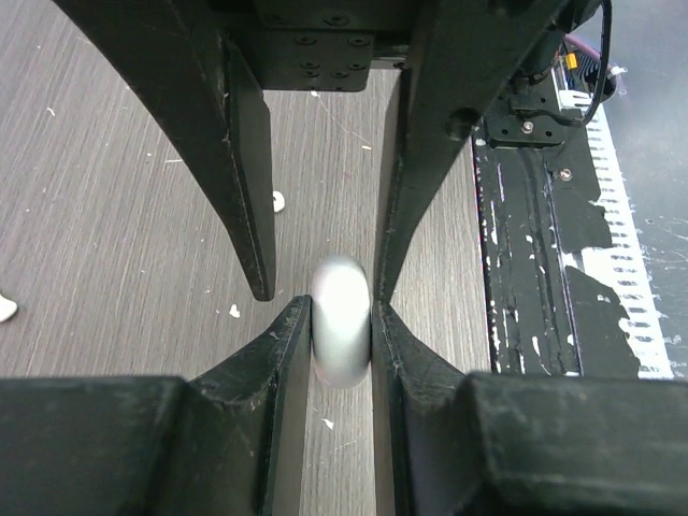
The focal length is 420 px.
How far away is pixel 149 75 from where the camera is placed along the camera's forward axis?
8.6 cm

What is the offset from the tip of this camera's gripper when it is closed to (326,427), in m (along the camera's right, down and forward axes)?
(-0.010, 0.097, 0.136)

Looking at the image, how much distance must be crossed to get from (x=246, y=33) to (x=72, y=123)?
0.361 metres

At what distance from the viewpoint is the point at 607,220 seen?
352 mm

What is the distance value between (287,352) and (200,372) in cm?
23.0

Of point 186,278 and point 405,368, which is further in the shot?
point 186,278

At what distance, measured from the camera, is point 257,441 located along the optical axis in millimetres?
59

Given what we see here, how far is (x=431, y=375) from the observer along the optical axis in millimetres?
81

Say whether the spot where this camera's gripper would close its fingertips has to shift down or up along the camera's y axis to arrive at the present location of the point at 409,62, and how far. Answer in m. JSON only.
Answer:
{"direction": "up", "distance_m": 0.061}

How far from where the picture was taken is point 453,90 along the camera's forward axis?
0.089 metres

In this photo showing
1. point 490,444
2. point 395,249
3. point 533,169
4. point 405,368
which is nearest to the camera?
point 490,444

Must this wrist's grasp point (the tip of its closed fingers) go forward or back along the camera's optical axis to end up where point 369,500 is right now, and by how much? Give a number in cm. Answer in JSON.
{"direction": "forward", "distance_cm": 11.9}

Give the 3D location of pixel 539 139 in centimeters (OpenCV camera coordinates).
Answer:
(17.6, -10.9, 37.8)

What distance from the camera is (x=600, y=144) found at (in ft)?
1.264

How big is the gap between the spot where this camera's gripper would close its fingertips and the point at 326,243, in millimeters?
194

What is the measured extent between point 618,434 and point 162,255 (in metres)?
0.345

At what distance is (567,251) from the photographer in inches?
13.33

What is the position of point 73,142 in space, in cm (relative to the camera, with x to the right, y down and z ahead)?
(-24.5, -10.6, 37.8)

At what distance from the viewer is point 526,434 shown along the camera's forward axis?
0.032 metres

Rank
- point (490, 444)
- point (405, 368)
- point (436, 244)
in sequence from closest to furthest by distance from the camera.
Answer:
point (490, 444) → point (405, 368) → point (436, 244)

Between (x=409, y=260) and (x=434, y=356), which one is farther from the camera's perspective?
(x=409, y=260)

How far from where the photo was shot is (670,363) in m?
0.305

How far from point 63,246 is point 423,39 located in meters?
0.352

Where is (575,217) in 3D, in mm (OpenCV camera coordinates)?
(194, -35, 351)

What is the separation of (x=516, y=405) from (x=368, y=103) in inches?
15.81

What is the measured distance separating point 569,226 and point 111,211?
382 millimetres

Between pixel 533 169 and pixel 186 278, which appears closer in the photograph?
pixel 186 278
